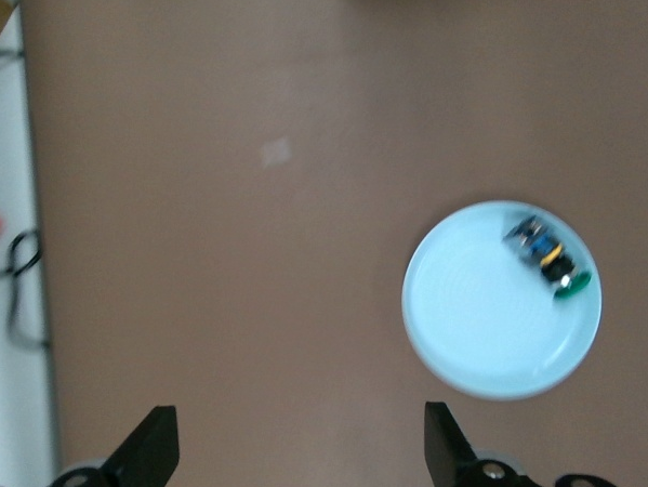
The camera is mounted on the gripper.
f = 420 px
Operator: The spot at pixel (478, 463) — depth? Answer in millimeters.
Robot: Maybe 107 mm.
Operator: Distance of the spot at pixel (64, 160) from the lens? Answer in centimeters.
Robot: I'd estimate 48.8 cm.
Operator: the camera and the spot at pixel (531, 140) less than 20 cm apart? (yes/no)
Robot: No
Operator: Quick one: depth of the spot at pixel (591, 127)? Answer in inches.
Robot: It's about 16.2 in away.
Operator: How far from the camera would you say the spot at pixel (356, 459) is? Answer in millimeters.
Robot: The depth is 424 mm.
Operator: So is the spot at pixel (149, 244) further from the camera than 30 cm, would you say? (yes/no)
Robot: Yes
